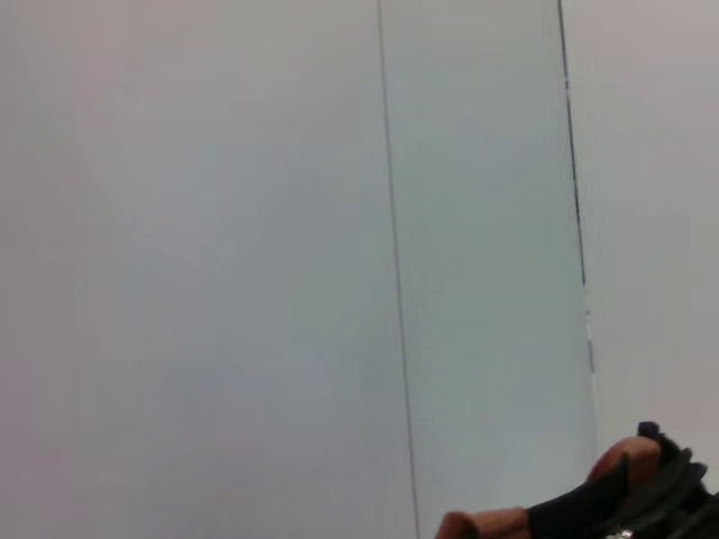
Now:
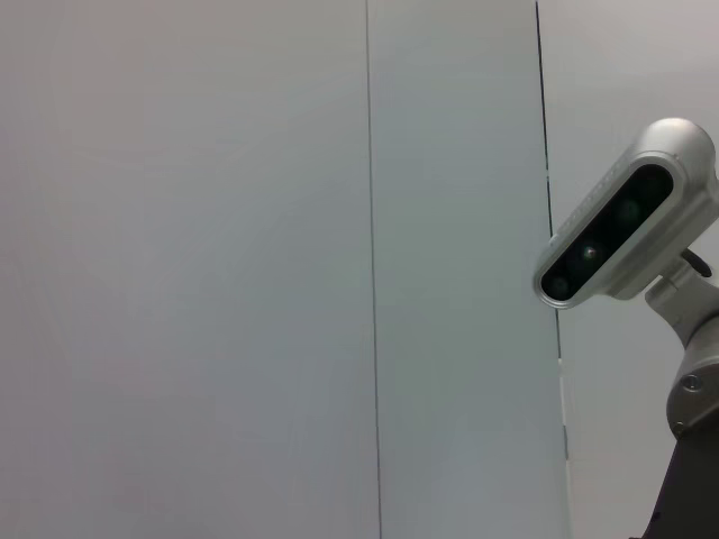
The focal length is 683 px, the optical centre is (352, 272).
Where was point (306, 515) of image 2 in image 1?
[343, 427]
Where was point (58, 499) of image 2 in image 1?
[113, 417]
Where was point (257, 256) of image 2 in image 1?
[280, 184]
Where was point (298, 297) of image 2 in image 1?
[322, 222]
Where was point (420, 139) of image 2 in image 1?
[435, 58]
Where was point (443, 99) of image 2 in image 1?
[456, 14]
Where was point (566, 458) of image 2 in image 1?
[594, 368]
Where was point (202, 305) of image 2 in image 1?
[231, 234]
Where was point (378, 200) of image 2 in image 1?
[395, 122]
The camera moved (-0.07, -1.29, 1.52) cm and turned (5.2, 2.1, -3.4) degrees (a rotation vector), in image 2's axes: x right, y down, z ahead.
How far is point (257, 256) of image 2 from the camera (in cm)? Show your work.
Match in image 1: (280, 184)
Lens distortion: small
With the camera's turn undone = (280, 184) rotated by (-5.2, -2.1, 3.4) degrees = (259, 241)
Disparity in y = 241 - 256 = -15 px
Pixels from centre = 241 - 272 = -31 px
Depth = (focal length * move down - pixels from centre * move ahead) / disparity = (683 * (-1.29) - (-31) * 1.52) / (-15) = (-881.07 - (-47.12)) / (-15) = -833.95 / (-15) = 55.6 cm
